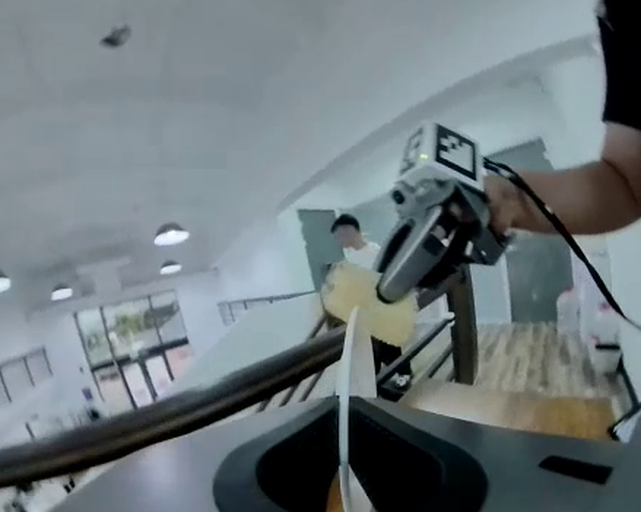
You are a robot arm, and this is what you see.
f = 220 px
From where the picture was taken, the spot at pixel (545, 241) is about 2.04 m away.
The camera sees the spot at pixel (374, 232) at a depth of 4.09 m.
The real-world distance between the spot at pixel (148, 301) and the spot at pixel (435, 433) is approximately 6.99 m.
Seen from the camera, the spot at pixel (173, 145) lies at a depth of 2.87 m.
